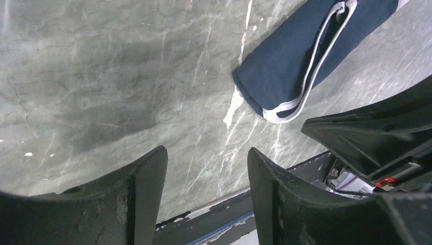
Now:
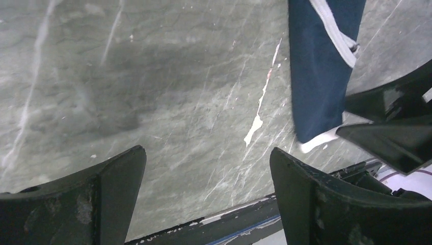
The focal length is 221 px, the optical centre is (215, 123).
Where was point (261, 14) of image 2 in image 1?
out of view
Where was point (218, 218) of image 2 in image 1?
[207, 210]
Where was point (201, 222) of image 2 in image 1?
[187, 216]
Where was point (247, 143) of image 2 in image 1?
[228, 124]
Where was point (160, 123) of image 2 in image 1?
[111, 107]
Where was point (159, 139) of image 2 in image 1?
[115, 127]
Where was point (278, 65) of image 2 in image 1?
[254, 27]
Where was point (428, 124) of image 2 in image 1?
moved
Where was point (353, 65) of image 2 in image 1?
moved
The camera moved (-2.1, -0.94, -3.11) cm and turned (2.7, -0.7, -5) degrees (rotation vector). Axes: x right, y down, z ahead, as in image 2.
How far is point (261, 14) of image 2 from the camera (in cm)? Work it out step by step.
Same point in image 1: out of view, so can't triangulate
Depth ≈ 17.1 cm
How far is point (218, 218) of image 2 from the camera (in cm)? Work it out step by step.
Same point in image 1: (207, 210)
Lens distortion: small
Corrected for the turn = (207, 210) rotated by (-2.7, 0.7, 5) degrees = (201, 221)
Disparity in x = 201 - 218 = -17 px
Pixels from centre = 201 - 215 = -14 px
Depth = (focal length * move right - pixels from centre * move ahead) / disparity = (221 * (-2.1) - (-14) * (-3.11)) / (-17) = (-464.1 - 43.54) / (-17) = -507.64 / (-17) = 29.9 cm
